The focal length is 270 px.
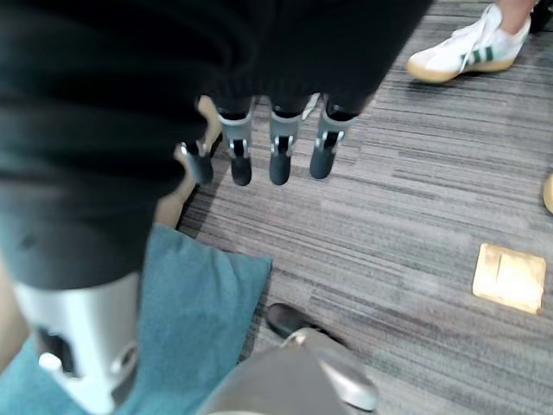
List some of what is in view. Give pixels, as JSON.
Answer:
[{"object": "brass floor plate", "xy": [509, 277]}, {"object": "blue cushion", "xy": [199, 302]}]

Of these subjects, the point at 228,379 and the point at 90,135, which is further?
the point at 228,379

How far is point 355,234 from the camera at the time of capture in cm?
63.3

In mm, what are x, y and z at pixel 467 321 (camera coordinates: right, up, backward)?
(389, -192, -523)

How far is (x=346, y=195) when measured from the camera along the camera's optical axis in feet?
2.203

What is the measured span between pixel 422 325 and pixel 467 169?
1.190ft

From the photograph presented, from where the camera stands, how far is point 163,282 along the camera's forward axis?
45.1 cm

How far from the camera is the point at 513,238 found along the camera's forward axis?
1.800 ft

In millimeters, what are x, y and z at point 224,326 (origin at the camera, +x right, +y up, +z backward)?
(-72, -193, -498)

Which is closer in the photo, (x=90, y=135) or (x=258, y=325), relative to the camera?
(x=90, y=135)

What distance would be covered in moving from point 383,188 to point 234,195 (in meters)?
0.382

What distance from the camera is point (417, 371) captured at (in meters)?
0.517

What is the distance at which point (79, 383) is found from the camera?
0.223 feet

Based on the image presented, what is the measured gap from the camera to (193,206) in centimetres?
78.3

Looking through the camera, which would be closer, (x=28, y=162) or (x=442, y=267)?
(x=28, y=162)

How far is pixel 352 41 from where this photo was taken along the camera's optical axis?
6.7cm

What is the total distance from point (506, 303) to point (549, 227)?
0.182m

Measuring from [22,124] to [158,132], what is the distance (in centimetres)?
2.2
